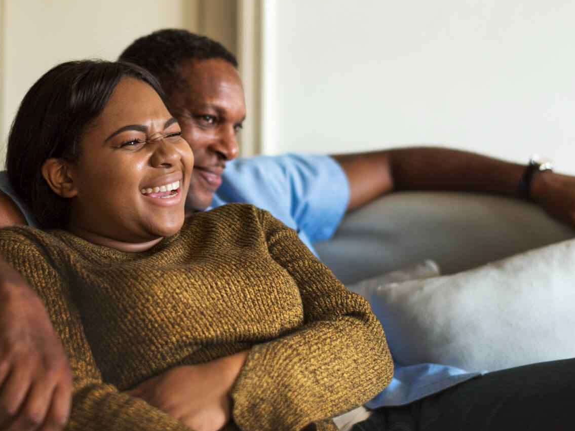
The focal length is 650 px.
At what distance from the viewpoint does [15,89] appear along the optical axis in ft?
8.17

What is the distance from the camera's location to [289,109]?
2.15m

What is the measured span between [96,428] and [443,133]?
1520mm

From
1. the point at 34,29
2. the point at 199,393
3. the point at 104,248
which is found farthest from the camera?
the point at 34,29

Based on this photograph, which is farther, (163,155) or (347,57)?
(347,57)

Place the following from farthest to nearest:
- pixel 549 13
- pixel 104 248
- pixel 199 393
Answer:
pixel 549 13, pixel 104 248, pixel 199 393

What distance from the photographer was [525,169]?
5.41ft

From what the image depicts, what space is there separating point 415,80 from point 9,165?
129 centimetres

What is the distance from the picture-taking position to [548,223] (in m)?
1.59

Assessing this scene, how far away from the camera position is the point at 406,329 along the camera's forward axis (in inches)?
54.7

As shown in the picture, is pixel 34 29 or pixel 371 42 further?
pixel 34 29

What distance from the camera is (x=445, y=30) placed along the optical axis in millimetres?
1969

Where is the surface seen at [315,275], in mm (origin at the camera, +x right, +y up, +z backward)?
(45, -97, -1053)

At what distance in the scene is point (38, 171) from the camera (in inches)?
42.0

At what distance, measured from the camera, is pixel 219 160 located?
1.51 meters

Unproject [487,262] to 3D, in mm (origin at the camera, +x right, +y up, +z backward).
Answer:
(489, -116, -1625)

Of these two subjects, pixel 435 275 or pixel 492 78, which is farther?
pixel 492 78

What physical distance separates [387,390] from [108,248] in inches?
24.3

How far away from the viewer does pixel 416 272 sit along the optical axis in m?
1.56

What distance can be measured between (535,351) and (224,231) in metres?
0.70

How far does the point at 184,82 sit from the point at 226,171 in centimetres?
25

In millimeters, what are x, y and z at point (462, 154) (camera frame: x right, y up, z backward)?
(456, 159, -1731)

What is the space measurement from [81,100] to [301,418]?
588mm
